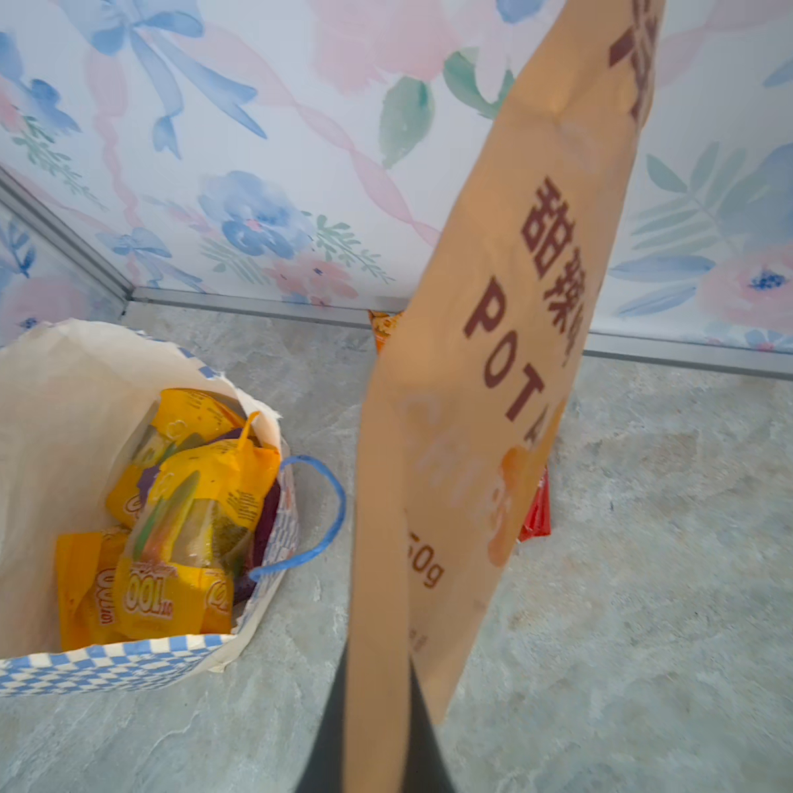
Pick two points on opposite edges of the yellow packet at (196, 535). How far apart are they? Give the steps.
True size ≈ 10.4 cm
Endpoints: (139, 518), (247, 551)
Apparent size = √((247 − 139)² + (551 − 518)²) = 113 px
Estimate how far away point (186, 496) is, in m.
0.380
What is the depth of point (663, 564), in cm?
42.3
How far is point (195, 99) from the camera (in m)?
0.437
